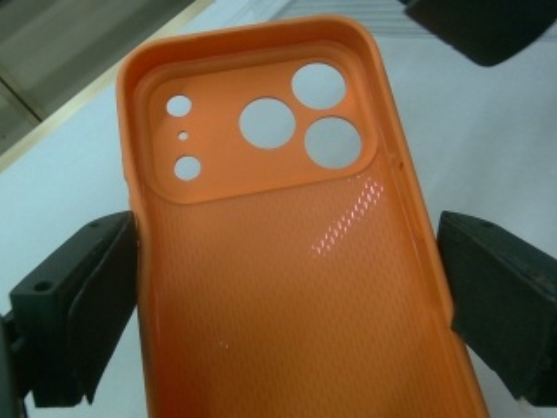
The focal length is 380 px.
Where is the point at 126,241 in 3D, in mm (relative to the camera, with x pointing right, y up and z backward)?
(-34, -7, -81)

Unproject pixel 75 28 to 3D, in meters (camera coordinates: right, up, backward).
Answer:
(-0.729, 0.649, -1.297)

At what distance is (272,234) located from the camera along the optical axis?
0.314ft

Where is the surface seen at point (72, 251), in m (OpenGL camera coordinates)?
(-0.040, -0.008, -0.070)

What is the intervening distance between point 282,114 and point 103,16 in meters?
1.438

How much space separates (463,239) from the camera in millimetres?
82

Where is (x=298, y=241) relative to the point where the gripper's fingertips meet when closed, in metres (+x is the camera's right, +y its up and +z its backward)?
(0.004, -0.001, 0.018)

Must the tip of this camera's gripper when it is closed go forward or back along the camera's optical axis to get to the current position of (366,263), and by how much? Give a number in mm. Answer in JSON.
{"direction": "back", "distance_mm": 19}

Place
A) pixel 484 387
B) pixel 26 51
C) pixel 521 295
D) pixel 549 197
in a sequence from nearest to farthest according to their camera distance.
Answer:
1. pixel 521 295
2. pixel 484 387
3. pixel 549 197
4. pixel 26 51

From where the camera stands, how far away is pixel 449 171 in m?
0.185

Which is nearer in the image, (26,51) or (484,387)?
(484,387)

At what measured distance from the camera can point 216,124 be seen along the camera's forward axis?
0.103 m

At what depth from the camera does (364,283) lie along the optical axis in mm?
93

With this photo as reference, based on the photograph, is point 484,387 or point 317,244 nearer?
point 317,244

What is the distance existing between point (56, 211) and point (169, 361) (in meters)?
0.233

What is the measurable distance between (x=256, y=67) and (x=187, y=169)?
0.116 ft

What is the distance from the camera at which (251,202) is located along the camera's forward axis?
9.8cm

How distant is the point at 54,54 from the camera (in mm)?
1274

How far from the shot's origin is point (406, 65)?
24.5 cm

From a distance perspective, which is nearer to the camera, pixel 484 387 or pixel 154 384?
pixel 154 384

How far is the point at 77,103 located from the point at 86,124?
117 millimetres

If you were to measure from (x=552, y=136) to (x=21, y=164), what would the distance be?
0.395m

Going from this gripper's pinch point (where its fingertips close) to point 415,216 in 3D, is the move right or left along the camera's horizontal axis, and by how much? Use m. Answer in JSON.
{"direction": "right", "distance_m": 0.032}

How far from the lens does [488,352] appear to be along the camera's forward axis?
0.075 m

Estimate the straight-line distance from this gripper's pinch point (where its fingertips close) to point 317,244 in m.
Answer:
0.020

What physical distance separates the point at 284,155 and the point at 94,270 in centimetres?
5.6

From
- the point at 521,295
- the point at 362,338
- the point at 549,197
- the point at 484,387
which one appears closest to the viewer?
the point at 521,295
